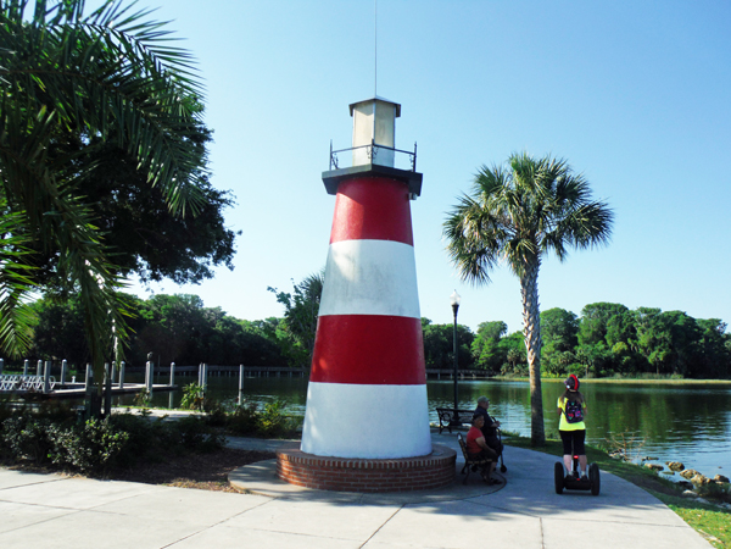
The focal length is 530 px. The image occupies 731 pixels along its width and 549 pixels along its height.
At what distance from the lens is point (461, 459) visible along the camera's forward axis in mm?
10977

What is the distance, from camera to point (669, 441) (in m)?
22.8

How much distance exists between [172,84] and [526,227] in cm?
1064

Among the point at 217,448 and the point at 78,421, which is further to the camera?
the point at 217,448

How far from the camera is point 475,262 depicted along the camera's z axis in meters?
16.0

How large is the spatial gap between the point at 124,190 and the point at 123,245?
4.97ft

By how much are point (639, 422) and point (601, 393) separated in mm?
25095

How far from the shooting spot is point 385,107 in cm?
952

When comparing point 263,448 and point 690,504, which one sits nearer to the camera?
point 690,504

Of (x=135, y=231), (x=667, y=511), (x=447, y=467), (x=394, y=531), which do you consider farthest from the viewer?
(x=135, y=231)

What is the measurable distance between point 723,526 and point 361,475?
4.55 m

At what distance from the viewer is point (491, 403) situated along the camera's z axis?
130ft

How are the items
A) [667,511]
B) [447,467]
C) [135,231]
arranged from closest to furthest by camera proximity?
[667,511]
[447,467]
[135,231]

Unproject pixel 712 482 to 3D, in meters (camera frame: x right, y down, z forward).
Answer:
(8.74, 5.24, 13.40)

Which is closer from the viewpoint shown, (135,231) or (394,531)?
(394,531)

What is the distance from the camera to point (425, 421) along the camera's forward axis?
8.99m

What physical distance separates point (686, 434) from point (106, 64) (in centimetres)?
2735

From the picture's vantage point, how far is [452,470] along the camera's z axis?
8656 millimetres

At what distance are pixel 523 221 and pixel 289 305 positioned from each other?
11.4 m

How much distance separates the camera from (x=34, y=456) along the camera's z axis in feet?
28.9

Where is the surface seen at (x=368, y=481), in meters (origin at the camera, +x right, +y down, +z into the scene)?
(0.04, 3.03, 7.78)

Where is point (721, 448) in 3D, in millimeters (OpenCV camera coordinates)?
(14258, 6946, 21250)

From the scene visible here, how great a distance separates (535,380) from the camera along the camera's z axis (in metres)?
14.5
